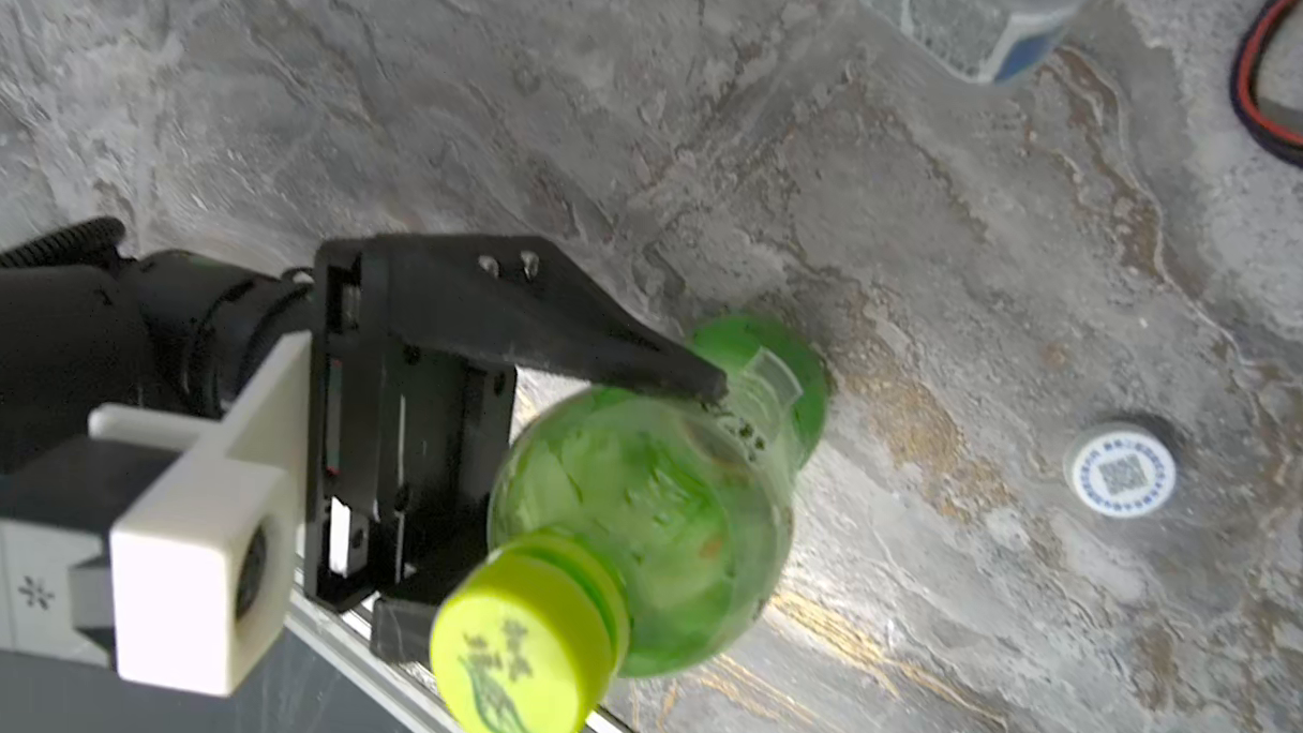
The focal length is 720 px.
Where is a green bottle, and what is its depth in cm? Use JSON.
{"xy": [629, 574], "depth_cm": 14.1}
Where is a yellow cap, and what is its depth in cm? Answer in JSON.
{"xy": [529, 628], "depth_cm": 11.6}
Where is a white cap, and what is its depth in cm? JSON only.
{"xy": [1122, 463], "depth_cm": 25.1}
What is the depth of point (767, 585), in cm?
15.7
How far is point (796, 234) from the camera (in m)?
0.294
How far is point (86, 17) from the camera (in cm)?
44.3
